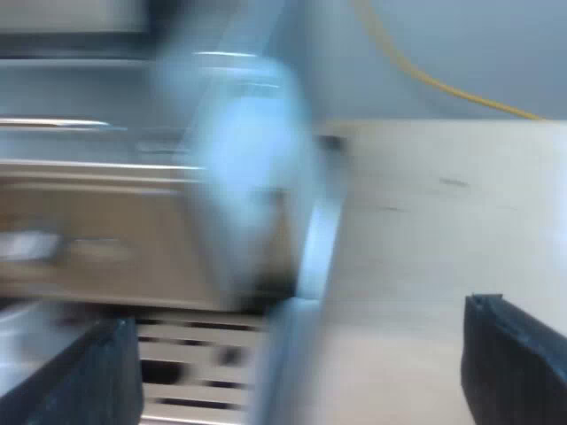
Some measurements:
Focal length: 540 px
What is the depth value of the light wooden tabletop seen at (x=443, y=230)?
around 55.2 centimeters

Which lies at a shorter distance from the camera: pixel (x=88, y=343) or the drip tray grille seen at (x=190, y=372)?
pixel (x=88, y=343)

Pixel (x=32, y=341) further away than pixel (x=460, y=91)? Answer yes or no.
no

